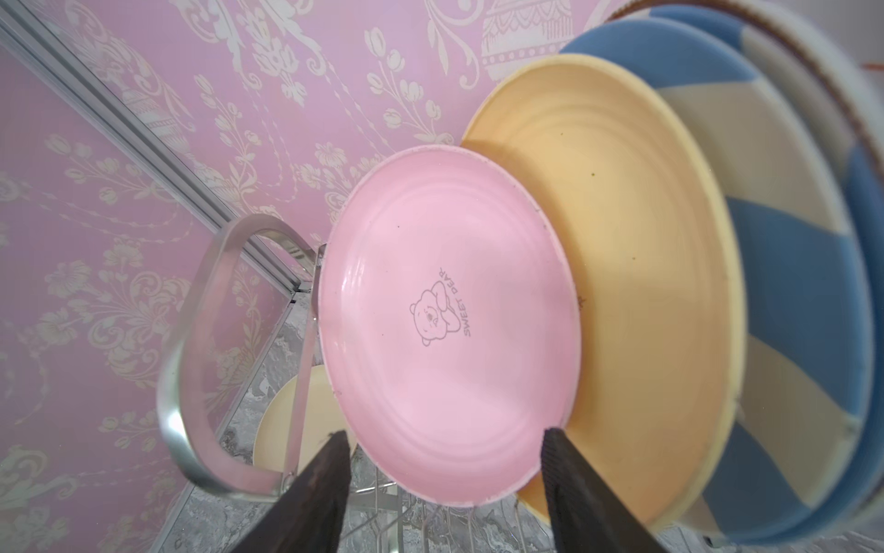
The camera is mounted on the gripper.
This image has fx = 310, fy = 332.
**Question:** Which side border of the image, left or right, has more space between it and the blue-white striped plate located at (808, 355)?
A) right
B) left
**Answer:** B) left

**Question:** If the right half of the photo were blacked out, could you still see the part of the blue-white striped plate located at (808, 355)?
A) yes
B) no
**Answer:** B) no

